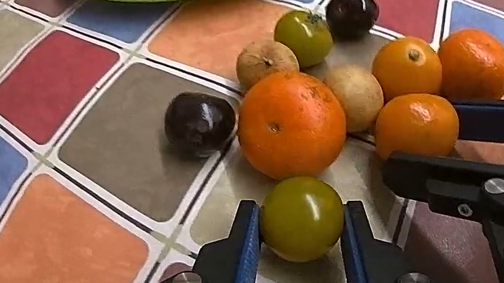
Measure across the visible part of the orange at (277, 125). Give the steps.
True size ≈ 3.8 cm
Opposite edges: (238, 125), (345, 125)
Size in pixels = 345 - 238 = 107 px
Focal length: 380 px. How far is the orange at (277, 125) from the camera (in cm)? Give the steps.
Depth = focal length · true size / size in pixels = 380 · 3.8 / 107 = 13.5 cm
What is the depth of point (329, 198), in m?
0.116
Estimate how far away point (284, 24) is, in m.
0.174
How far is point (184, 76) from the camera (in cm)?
17.9
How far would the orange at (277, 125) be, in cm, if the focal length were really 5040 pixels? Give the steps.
Depth = focal length · true size / size in pixels = 5040 · 3.8 / 107 = 179.0 cm
